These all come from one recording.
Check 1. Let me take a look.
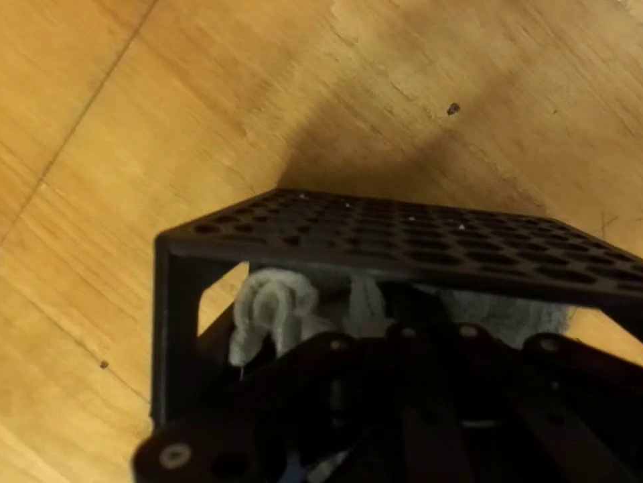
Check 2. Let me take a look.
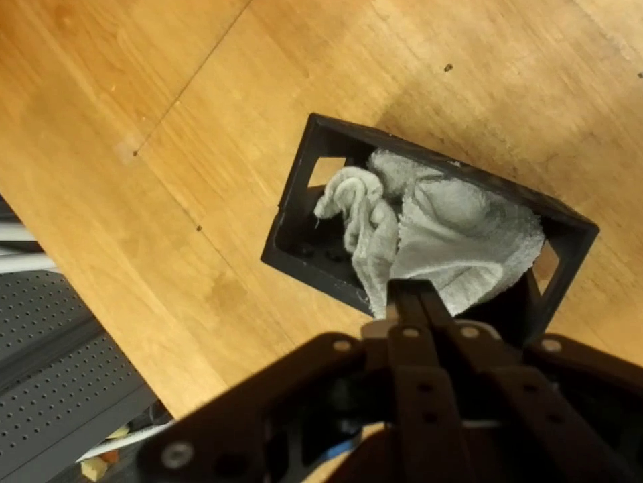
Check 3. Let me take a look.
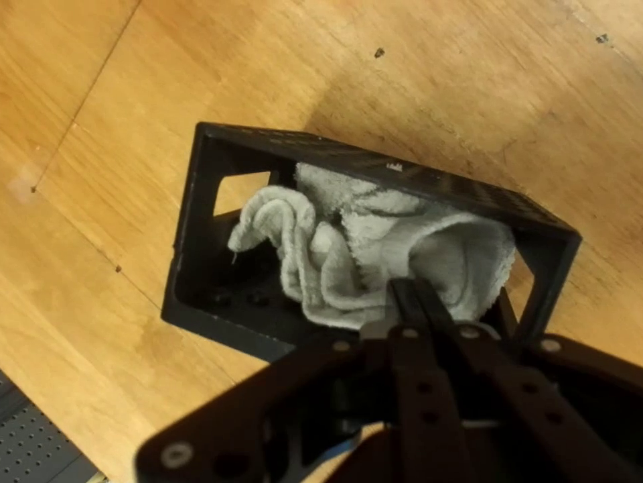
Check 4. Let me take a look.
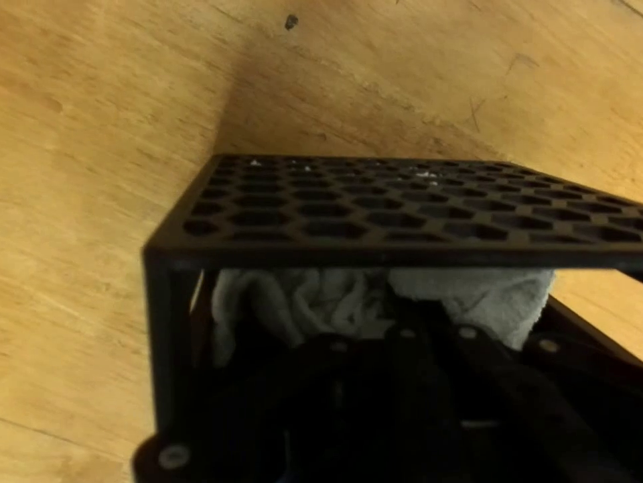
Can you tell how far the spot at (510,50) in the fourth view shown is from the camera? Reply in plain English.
The spot at (510,50) in the fourth view shown sits about 21.3 cm away.

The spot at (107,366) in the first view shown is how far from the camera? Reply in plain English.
27.8 cm.

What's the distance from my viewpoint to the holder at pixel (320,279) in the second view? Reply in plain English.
I'd estimate 24.5 cm.

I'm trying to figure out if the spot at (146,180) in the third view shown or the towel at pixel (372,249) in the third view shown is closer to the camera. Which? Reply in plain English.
The towel at pixel (372,249) in the third view shown is nearer.

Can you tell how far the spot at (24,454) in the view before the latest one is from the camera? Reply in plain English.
Depth: 93.1 cm.

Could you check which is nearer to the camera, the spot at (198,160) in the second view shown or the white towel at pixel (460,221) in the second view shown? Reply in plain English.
Looks like the white towel at pixel (460,221) in the second view shown.

